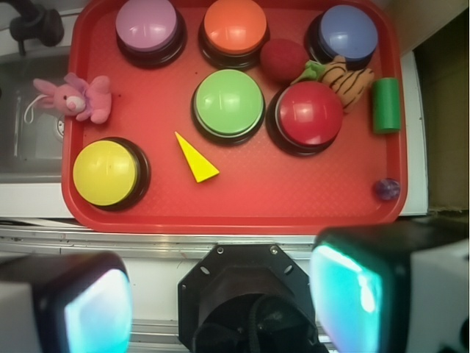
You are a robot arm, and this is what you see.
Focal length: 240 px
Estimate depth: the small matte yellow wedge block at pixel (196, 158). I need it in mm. about 261 millimetres
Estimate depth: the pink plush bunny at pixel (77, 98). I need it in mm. about 249 millimetres
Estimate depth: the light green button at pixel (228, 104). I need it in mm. about 257 millimetres
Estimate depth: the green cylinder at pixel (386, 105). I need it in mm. about 272 millimetres
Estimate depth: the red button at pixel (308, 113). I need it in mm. about 256 millimetres
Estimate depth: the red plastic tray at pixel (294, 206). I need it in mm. about 286 millimetres
